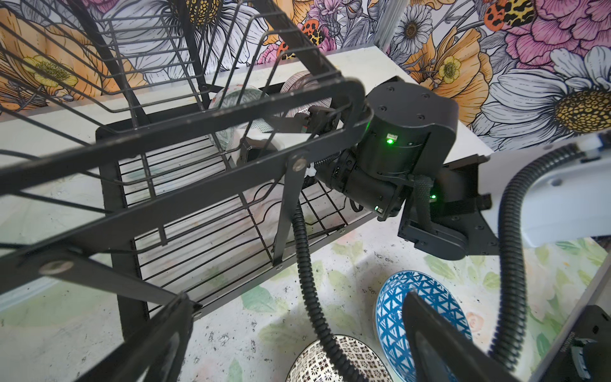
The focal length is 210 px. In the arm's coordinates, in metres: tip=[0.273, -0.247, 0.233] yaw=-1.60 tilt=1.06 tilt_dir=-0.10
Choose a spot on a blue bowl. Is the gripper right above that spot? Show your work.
Blue bowl: at (408, 280)
Going straight down, the gripper lands at: (272, 328)
Gap right in the image ≈ 0.175 m
Gap up in the image ≈ 0.048 m
Image right, in the arm's axes = (cos(yaw), sin(yaw)) = (cos(-1.60), sin(-1.60)) = (-0.029, -1.000)
Image up, in the arm's axes = (-sin(yaw), cos(yaw)) = (1.000, -0.029)
Move = gap right × image right + gap up × image up = 0.175 × (-0.029, -1.000) + 0.048 × (1.000, -0.029) = (0.043, -0.176) m
Target = tip + move = (0.273, -0.247) + (0.043, -0.176) = (0.316, -0.423) m
Length of the move = √(0.043² + (-0.176)²) = 0.181 m
Lined up (within 0.02 m)? 0.181 ≥ 0.02, so no
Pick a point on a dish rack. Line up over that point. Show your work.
Dish rack: at (107, 150)
Going straight down, the gripper lands at: (272, 328)
Gap right in the image ≈ -0.059 m
Gap up in the image ≈ 0.029 m
Image right, in the arm's axes = (cos(yaw), sin(yaw)) = (cos(-1.60), sin(-1.60)) = (-0.029, -1.000)
Image up, in the arm's axes = (-sin(yaw), cos(yaw)) = (1.000, -0.029)
Move = gap right × image right + gap up × image up = -0.059 × (-0.029, -1.000) + 0.029 × (1.000, -0.029) = (0.031, 0.058) m
Target = tip + move = (0.273, -0.247) + (0.031, 0.058) = (0.304, -0.189) m
Length of the move = √(0.031² + 0.058²) = 0.066 m
Lined up already (within 0.02 m)? 0.066 ≥ 0.02, so no
